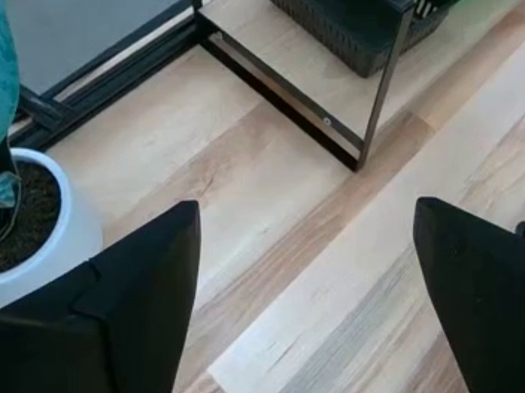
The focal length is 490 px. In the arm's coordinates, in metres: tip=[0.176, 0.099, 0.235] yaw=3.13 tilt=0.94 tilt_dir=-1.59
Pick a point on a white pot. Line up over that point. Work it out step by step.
White pot: at (73, 243)
Spot straight below the gripper: (272, 377)
Error right in the image ≈ -0.132 m
Error up in the image ≈ 0.072 m
Image right, in the arm's axes = (cos(yaw), sin(yaw)) = (cos(3.13), sin(3.13)) = (-1.000, 0.012)
Image up, in the arm's axes = (-sin(yaw), cos(yaw)) = (-0.012, -1.000)
Move = error right × image right + error up × image up = -0.132 × (-1.000, 0.012) + 0.072 × (-0.012, -1.000) = (0.131, -0.074) m
Target = tip + move = (0.176, 0.099) + (0.131, -0.074) = (0.307, 0.025) m
Distance to move = √(0.131² + (-0.074)²) = 0.150 m
Lined up already (within 0.02 m)? 0.150 ≥ 0.02, so no
